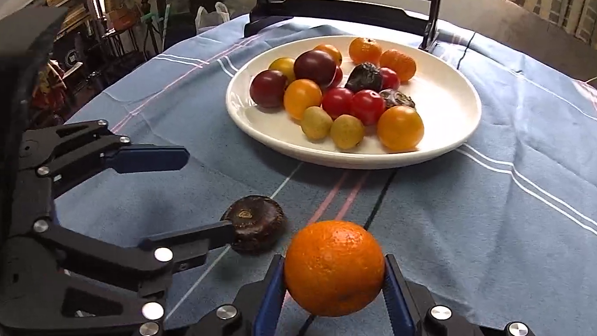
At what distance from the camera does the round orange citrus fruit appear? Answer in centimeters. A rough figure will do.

Roughly 10 cm.

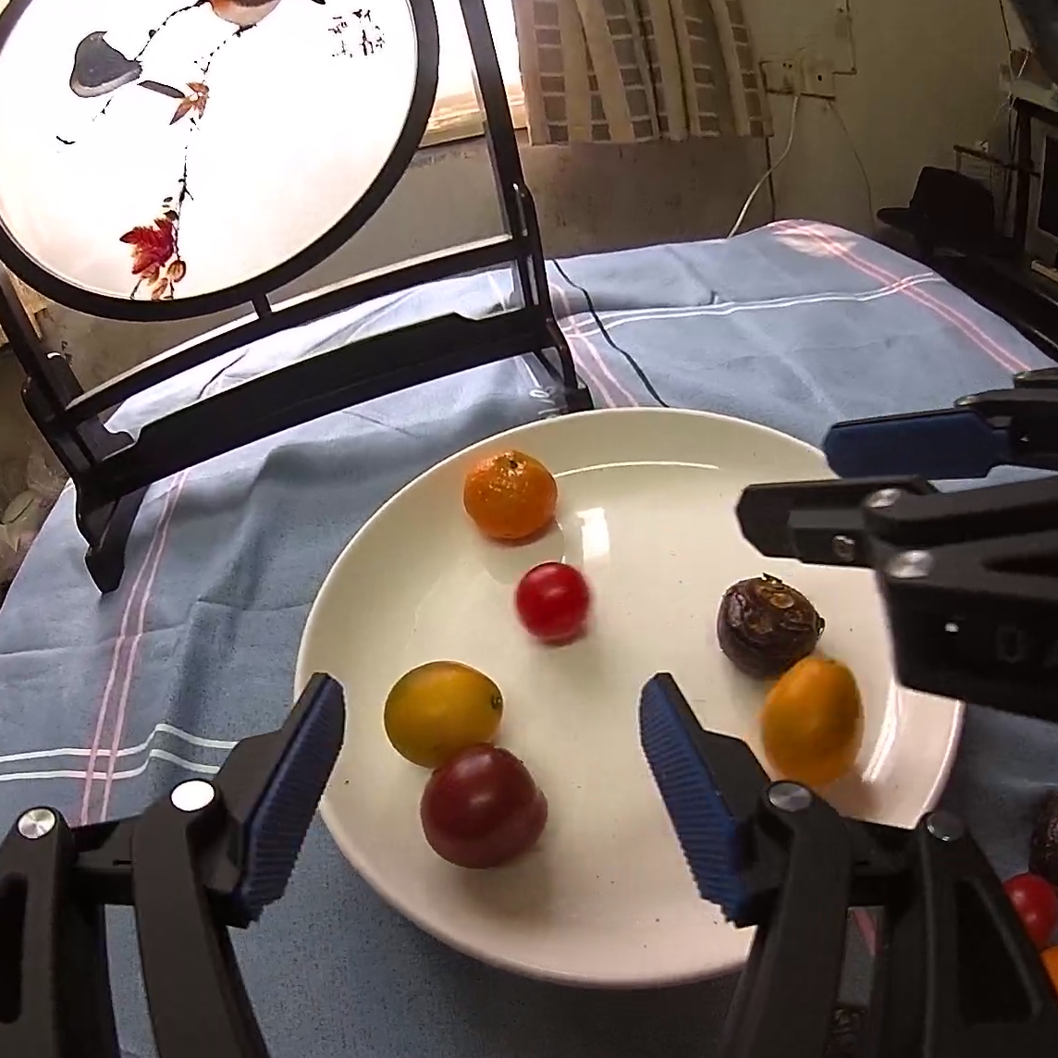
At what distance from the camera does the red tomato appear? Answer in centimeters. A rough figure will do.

Roughly 21 cm.

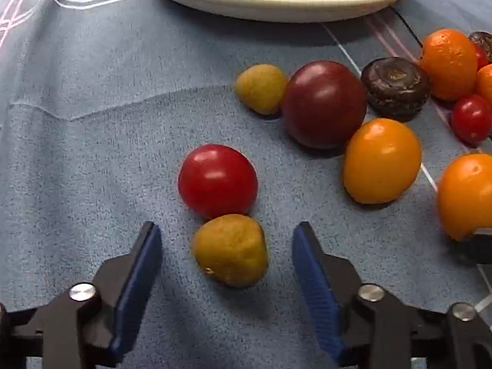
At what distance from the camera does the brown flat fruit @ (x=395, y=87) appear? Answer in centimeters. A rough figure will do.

Roughly 16 cm.

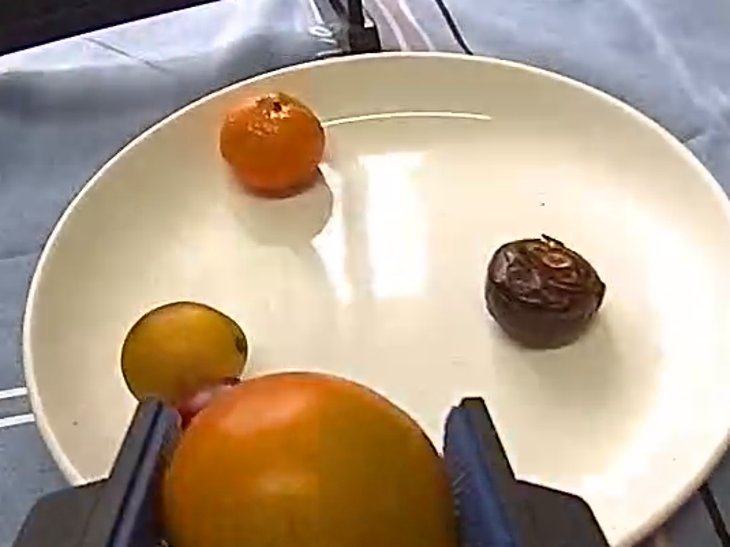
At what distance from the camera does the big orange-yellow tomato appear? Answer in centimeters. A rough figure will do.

Roughly 9 cm.

